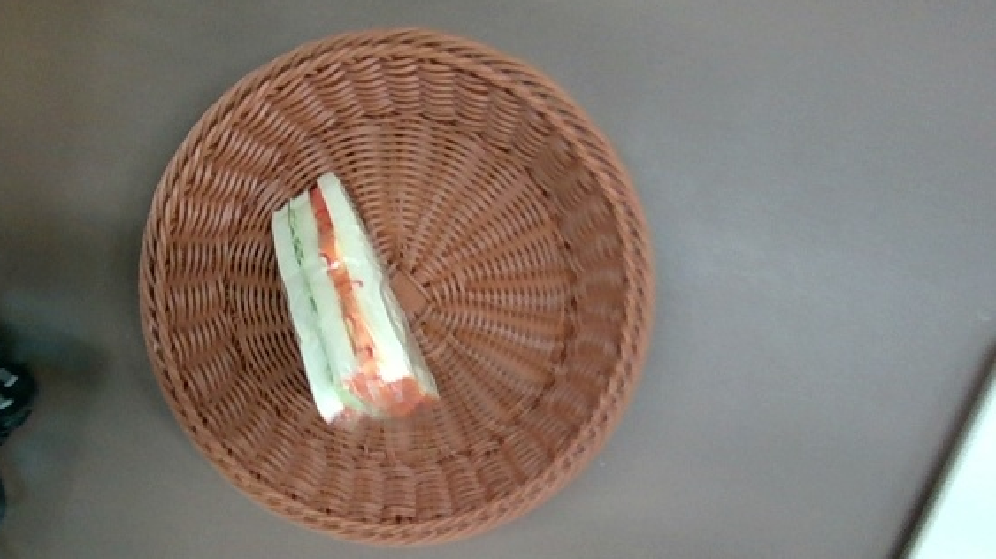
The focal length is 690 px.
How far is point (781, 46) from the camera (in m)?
0.41
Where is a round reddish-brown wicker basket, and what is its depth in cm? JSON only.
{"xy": [552, 305], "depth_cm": 43.7}
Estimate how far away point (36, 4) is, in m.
0.40
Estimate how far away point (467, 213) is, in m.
0.42
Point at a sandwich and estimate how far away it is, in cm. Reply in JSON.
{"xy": [347, 322], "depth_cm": 34.4}
